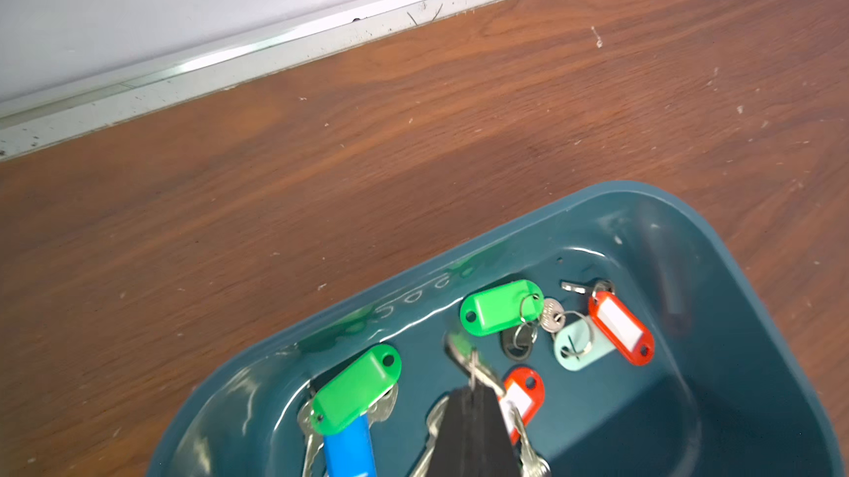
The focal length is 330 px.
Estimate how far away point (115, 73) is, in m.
0.213
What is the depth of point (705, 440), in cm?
18.4
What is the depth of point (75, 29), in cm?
18.8
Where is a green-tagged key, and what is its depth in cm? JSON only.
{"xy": [344, 399], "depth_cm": 16.3}
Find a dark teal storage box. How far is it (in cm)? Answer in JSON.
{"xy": [718, 410], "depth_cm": 17.9}
